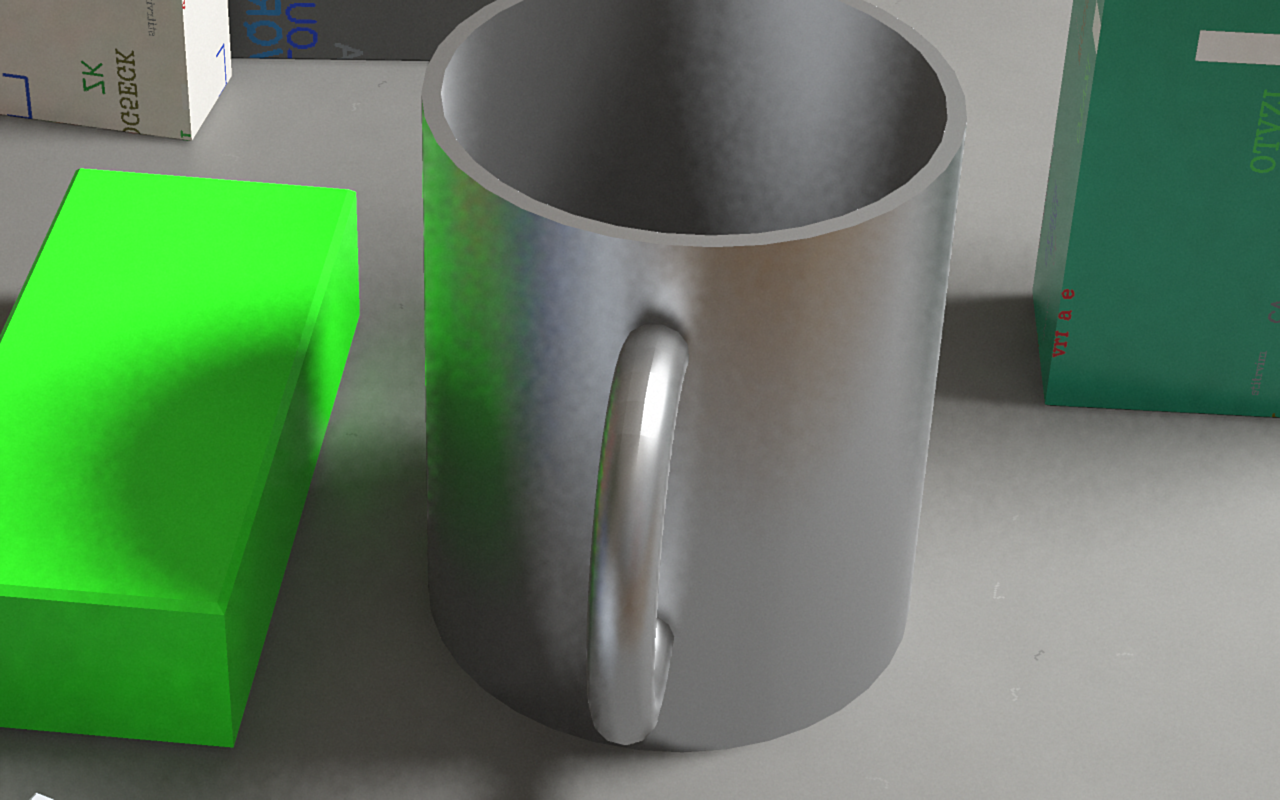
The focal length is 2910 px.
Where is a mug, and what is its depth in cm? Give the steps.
Location: (692, 334)
Edges: (425, 376), (936, 376)
Apparent size = 936 - 425 = 511 px
Actual size ≈ 8.2 cm
Depth = focal length × actual size / apparent size = 2910 × 8.2 / 511 = 46.7 cm
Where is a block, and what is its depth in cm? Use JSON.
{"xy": [163, 444], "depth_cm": 48.6}
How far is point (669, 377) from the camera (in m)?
0.414
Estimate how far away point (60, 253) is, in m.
0.530
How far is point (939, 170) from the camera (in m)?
0.434
